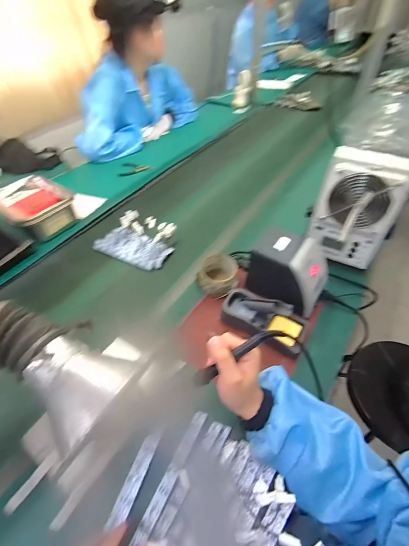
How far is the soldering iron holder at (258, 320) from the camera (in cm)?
53.8
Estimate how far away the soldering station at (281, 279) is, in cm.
58.3
